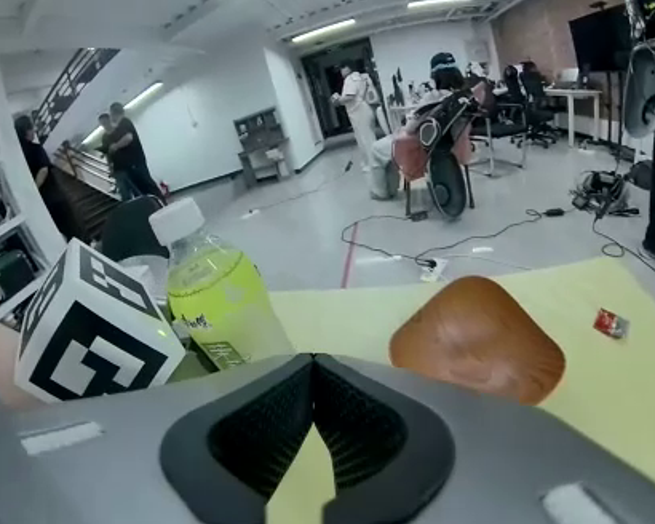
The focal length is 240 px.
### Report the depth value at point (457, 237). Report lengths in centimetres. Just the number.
138.1

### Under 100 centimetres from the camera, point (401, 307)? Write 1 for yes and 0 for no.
1

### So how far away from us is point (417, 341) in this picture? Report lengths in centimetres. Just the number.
37.6

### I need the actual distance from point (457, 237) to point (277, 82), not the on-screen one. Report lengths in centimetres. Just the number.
402.1

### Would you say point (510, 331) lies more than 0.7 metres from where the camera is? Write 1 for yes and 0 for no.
0

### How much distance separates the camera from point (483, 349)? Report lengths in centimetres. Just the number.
34.2

